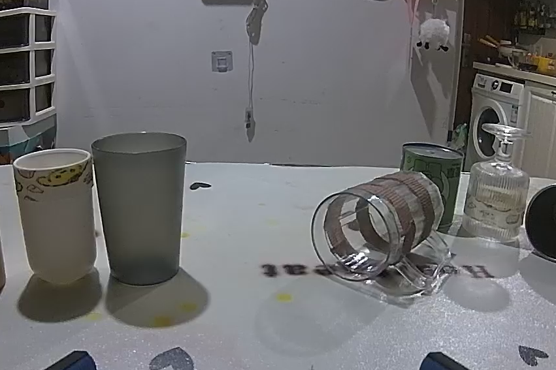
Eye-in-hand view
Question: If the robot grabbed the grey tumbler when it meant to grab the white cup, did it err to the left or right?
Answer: right

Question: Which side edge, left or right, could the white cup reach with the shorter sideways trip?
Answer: left

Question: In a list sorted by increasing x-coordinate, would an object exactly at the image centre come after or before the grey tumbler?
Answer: after

